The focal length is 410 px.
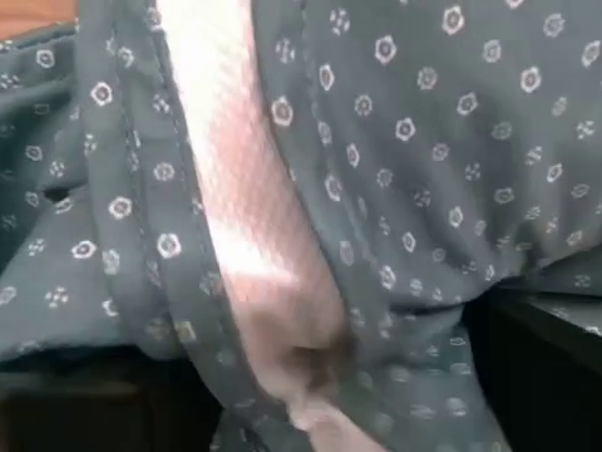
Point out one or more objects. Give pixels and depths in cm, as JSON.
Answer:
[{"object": "pale pink lining strip", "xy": [247, 239], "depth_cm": 7.1}, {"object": "patterned teal cloth", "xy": [474, 150], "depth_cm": 7.3}]

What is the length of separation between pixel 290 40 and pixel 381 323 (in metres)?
0.052

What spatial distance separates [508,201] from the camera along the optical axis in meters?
0.076

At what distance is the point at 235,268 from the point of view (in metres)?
0.069

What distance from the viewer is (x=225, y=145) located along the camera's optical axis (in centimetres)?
6.9

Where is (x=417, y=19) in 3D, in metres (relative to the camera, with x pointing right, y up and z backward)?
(0.020, 0.035, -0.068)

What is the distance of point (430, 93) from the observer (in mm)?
71

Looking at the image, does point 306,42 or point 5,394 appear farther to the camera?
point 306,42

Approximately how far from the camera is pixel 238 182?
2.77 inches

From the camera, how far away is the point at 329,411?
83mm

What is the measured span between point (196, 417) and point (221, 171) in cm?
4.5

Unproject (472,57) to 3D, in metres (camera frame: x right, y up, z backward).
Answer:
(0.030, 0.029, -0.068)

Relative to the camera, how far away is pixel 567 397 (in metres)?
0.064

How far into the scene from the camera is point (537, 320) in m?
0.077

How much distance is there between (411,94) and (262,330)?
5.0 centimetres

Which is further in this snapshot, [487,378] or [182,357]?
[487,378]

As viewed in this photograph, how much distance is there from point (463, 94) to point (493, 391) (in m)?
0.063
